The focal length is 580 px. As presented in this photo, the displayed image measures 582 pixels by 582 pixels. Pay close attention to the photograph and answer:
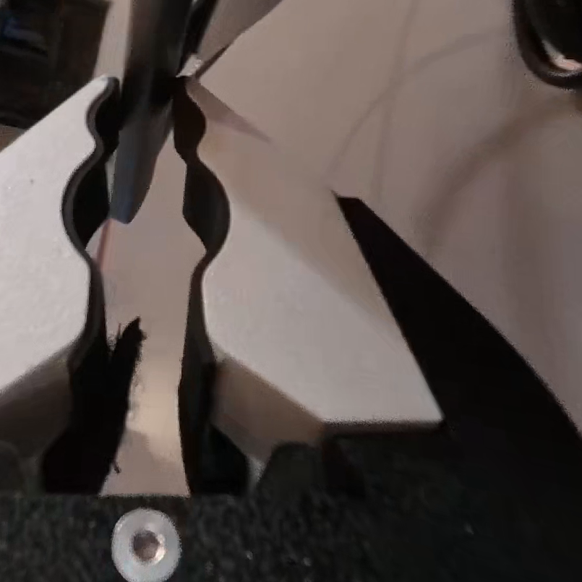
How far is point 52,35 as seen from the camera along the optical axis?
11.816ft

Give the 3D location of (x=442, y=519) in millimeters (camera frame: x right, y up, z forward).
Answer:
(13, -20, 68)

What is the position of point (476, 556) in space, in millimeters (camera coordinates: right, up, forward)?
(15, -22, 66)

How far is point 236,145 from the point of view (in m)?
0.105

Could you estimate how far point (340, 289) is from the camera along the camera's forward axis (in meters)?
0.086

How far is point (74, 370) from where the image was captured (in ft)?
0.231

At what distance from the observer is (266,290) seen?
0.083 meters

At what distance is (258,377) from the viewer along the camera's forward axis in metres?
0.073

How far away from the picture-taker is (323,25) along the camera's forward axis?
234mm

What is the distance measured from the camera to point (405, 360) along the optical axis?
3.14 inches

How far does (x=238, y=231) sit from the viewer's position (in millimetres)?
89

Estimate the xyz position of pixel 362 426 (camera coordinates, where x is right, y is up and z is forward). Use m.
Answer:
(0.006, -0.013, 0.073)
